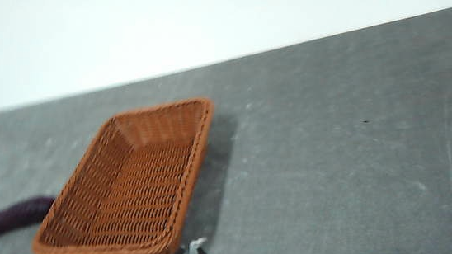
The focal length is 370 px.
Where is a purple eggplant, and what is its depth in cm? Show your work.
Location: (29, 212)
Opposite edges: (4, 210), (11, 230)
Apparent size = √((11 − 4)² + (230 − 210)²) = 21 px
Physical size ≈ 3.2 cm
Distance from the camera = focal length × physical size ÷ apparent size = 370 × 3.2 ÷ 21 = 56.4 cm
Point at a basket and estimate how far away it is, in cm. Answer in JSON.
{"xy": [119, 210], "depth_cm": 51.7}
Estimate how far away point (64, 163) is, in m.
0.678
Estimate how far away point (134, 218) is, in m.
0.496
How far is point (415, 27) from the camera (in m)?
0.627
